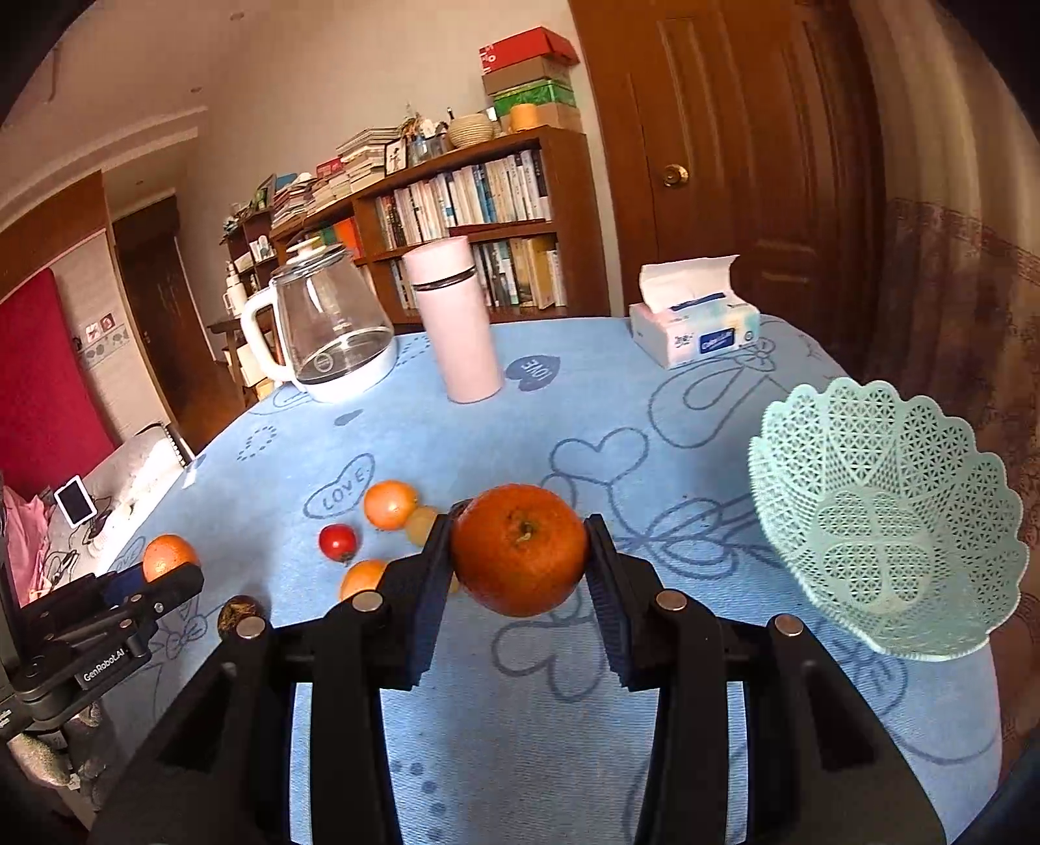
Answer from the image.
Prompt: Give the depth of the smaller orange near [363, 576] relative to the camera.
Response: About 20.8 centimetres.

Prompt: The pink flask near [442, 274]: how wide?
Response: Approximately 6.2 centimetres.

Prompt: Estimate the distance between the camera and the tissue pack near [688, 318].
Response: The tissue pack near [688, 318] sits about 37.4 centimetres away.

Prompt: Estimate the true distance between the tissue pack near [688, 318] and the pink flask near [442, 274].
Response: Around 24.7 centimetres, point to point.

